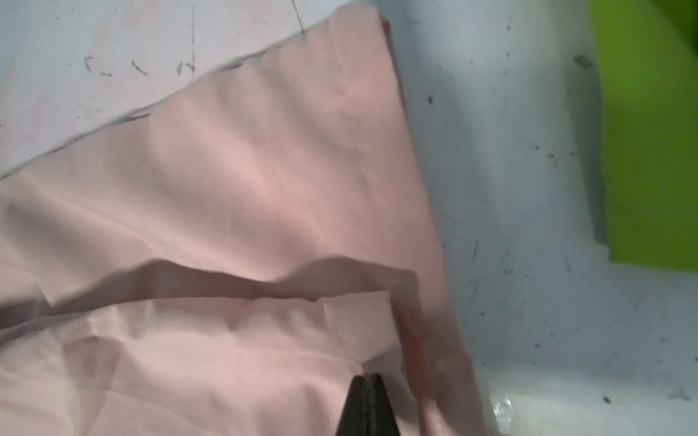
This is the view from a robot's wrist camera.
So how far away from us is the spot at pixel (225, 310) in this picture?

Roughly 10.6 centimeters.

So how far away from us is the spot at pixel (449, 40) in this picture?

Roughly 9.6 centimeters.

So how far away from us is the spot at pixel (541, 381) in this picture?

Roughly 9.4 centimeters.

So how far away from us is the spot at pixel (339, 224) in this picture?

Roughly 10.0 centimeters.

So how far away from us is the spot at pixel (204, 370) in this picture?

Roughly 11.1 centimeters.

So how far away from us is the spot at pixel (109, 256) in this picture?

Roughly 12.6 centimeters.

